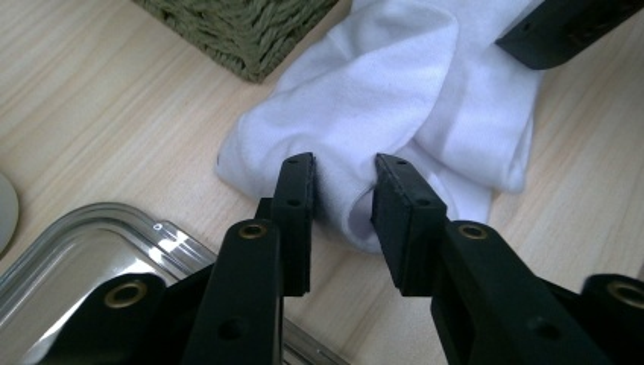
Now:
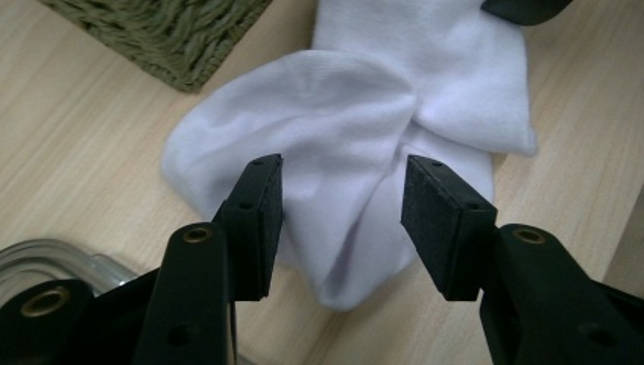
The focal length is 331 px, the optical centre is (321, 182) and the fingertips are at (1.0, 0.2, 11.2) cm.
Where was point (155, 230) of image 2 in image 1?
[215, 204]
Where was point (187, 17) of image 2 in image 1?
[268, 12]
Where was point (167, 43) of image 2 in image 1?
[250, 32]
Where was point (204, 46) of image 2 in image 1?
[274, 40]
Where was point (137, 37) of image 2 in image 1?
[222, 26]
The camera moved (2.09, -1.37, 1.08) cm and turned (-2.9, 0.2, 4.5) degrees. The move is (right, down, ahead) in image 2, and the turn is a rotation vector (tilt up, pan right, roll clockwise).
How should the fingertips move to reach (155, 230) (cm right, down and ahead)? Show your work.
In image 1: (215, 204)
Lens distortion: small
With the camera's turn undone = (215, 204) rotated by (2.9, -0.2, -4.5) degrees = (215, 196)
Shift in x = 215 − 155 = 60 px
Pixels from centre = 215 − 321 = -106 px
Depth = (focal length × move right − pixels from centre × move ahead) / shift = (331 × 2.09 − (-106) × 1.08) / 60 = (691.79 − (-114.48)) / 60 = 806.27 / 60 = 13.4 cm
Right of the camera = (x − centre x) × depth / focal length = (155 − 321) × 13.4 / 331 = -6.7 cm
Down from the camera = (y − centre y) × depth / focal length = (230 − 182) × 13.4 / 331 = 1.9 cm
From the fingertips = (right, down, depth) − fingertips = (-6.7, 1.9, 13.4) − (1.0, 0.2, 11.2) = (-7.7, 1.7, 2.2) cm
Would the fingertips close on that exact spot? no
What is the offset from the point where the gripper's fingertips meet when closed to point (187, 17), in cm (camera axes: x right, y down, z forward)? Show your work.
In image 1: (268, 12)
Lens distortion: small
With the camera's turn undone = (268, 12) rotated by (2.9, -0.2, -4.5) degrees = (251, -5)
Shift in x = 251 − 187 = 64 px
Pixels from centre = 251 − 321 = -70 px
Depth = (focal length × move right − pixels from centre × move ahead) / shift = (331 × 2.09 − (-70) × 1.08) / 64 = (691.79 − (-75.6)) / 64 = 767.39 / 64 = 12.0 cm
Right of the camera = (x − centre x) × depth / focal length = (187 − 321) × 12.0 / 331 = -4.9 cm
Down from the camera = (y − centre y) × depth / focal length = (17 − 182) × 12.0 / 331 = -6.0 cm
From the fingertips = (right, down, depth) − fingertips = (-4.9, -6.0, 12.0) − (1.0, 0.2, 11.2) = (-5.9, -6.2, 0.8) cm
Would the fingertips close on that exact spot? no
